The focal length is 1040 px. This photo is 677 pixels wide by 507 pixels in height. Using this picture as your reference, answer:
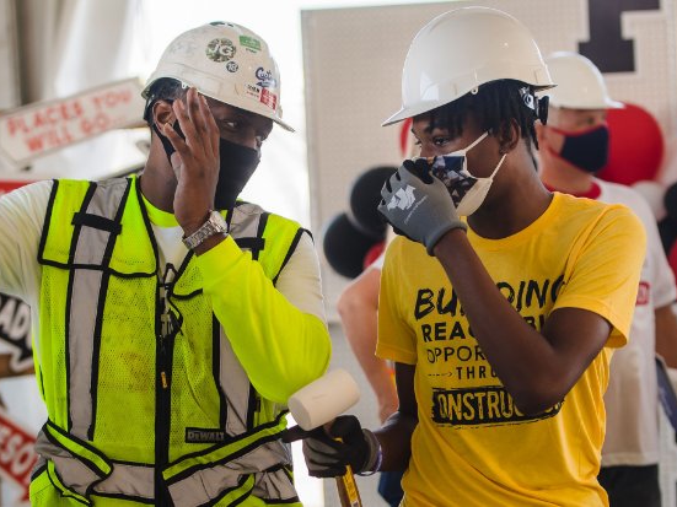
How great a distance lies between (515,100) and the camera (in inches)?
87.5

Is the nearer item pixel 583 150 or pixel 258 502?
pixel 258 502

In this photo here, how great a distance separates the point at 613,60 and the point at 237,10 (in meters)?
2.21

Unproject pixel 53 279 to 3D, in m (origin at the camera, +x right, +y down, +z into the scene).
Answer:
(-0.59, 0.05, 2.16)

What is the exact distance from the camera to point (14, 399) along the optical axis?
541 cm

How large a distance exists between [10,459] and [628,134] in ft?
10.7

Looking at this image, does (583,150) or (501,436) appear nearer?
(501,436)

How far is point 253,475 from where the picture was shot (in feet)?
7.07

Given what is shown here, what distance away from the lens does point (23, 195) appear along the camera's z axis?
222 centimetres

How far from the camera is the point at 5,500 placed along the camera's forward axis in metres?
5.20

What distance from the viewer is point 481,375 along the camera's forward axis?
2.09m

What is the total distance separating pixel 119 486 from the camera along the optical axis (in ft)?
6.85

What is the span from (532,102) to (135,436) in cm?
110

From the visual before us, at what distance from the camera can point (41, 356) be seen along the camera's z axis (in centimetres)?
219

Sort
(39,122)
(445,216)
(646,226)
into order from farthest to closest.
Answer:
(39,122), (646,226), (445,216)

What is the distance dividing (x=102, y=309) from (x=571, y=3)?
343 cm

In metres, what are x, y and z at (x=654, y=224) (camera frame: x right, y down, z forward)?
(1.18, -0.11, 3.87)

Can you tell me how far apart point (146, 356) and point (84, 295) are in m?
0.18

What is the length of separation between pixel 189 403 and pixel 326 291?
2.92 meters

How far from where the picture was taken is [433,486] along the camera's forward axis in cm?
213

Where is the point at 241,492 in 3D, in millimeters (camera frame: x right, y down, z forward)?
(-199, 491, 2131)

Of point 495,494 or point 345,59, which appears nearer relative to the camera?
point 495,494

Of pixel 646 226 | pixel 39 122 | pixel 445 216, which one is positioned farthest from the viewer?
pixel 39 122
